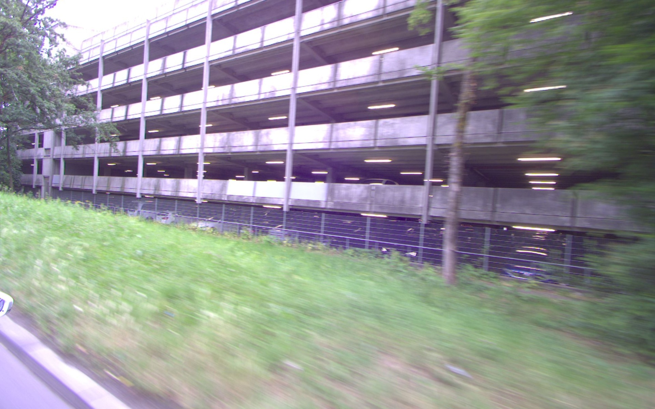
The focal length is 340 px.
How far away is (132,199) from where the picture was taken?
1065 inches

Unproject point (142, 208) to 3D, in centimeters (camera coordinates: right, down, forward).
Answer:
(-1447, -39, 2618)

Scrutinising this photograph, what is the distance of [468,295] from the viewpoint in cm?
815

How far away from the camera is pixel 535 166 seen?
655 inches

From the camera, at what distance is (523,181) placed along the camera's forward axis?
24227mm

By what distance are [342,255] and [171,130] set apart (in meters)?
23.7

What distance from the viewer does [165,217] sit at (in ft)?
85.3

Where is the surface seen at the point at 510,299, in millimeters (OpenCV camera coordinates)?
(4761, 2178, 8847)

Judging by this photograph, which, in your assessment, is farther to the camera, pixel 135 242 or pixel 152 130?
pixel 152 130

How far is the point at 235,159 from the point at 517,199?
17.6 meters

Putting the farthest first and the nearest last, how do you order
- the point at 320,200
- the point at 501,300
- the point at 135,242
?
the point at 320,200, the point at 501,300, the point at 135,242

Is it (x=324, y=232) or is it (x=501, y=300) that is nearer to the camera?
(x=501, y=300)

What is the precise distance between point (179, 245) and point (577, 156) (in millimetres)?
6978

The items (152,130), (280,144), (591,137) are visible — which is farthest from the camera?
(152,130)

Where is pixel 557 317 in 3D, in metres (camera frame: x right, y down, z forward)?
(5.14, 2.25, 7.56)

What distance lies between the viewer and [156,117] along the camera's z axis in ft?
83.0

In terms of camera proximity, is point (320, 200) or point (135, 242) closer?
point (135, 242)

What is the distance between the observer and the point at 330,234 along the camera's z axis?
16.4m

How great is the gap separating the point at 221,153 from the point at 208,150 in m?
1.25

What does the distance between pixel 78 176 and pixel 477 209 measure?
4198 cm

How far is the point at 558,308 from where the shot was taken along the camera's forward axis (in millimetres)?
8320

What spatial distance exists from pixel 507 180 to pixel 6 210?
1067 inches

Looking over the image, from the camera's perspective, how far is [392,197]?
14762 millimetres
